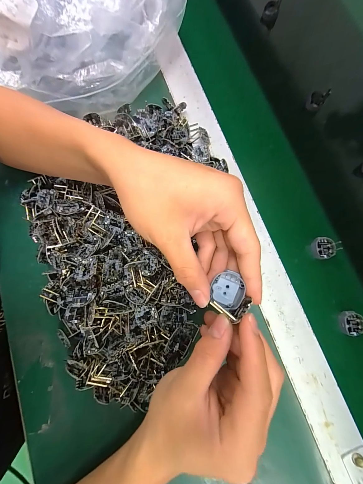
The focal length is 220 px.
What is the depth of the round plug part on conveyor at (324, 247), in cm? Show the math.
Endpoints: (309, 248), (342, 248)
Actual size ≈ 4.4 cm
Size in pixels = 342 - 309 = 33 px
Depth = focal length * actual size / size in pixels = 220 * 4.4 / 33 = 29.3 cm
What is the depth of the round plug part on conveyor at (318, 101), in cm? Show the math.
Endpoints: (329, 88), (313, 112)
Actual size ≈ 4.5 cm
Size in pixels = sqrt((329 - 313)^2 + (112 - 88)^2) = 29 px
Depth = focal length * actual size / size in pixels = 220 * 4.5 / 29 = 34.1 cm
